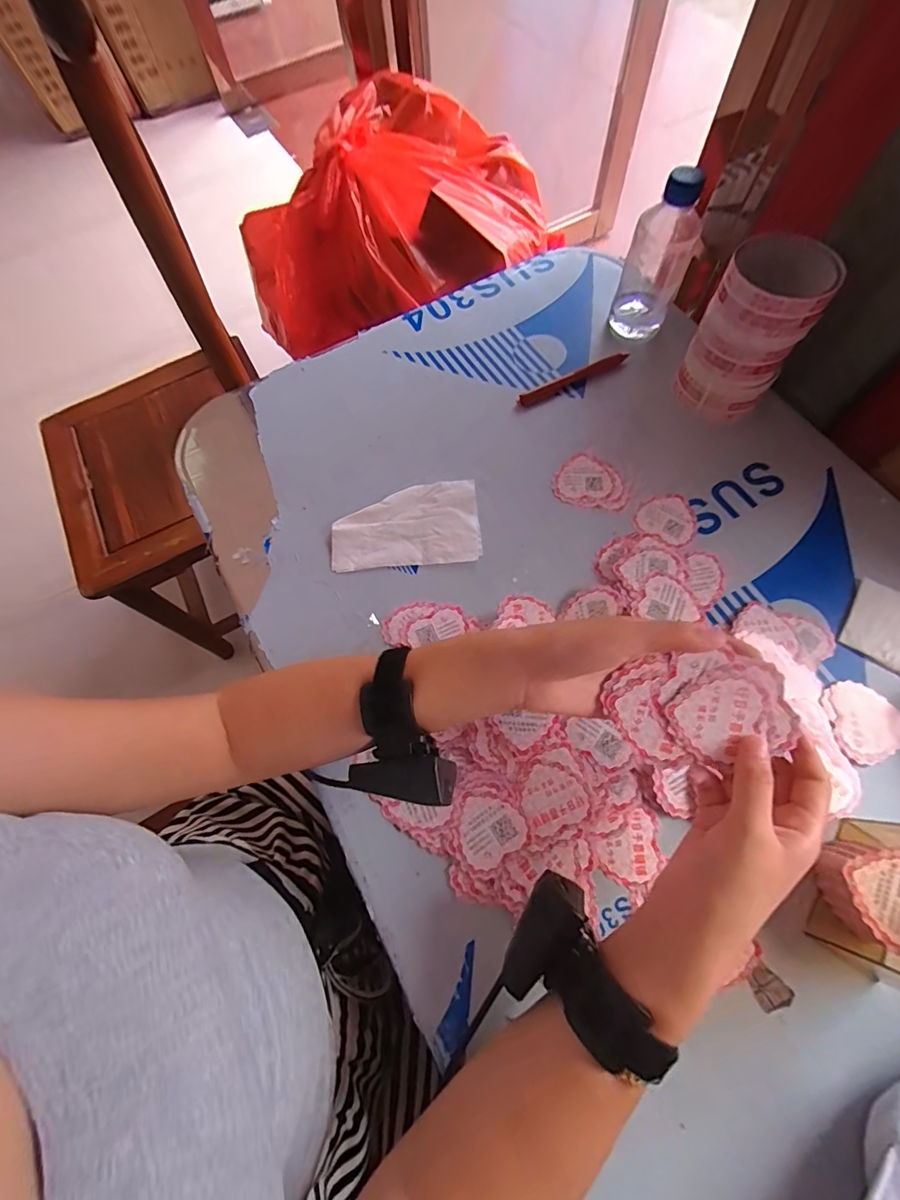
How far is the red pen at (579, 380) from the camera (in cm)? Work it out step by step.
Edges: (516, 405), (628, 356)
Actual size across the view ≈ 13.3 cm
Size in the image = √((628 - 516)² + (405 - 356)²) = 122 px
Focal length ≈ 470 px
Distance = focal length × actual size / size in the image = 470 × 13.3 / 122 = 51.2 cm
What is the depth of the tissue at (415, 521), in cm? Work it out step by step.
Edges: (330, 534), (478, 520)
Actual size across the view ≈ 14.4 cm
Size in the image = √((478 - 330)² + (534 - 520)²) = 149 px
Distance = focal length × actual size / size in the image = 470 × 14.4 / 149 = 45.4 cm
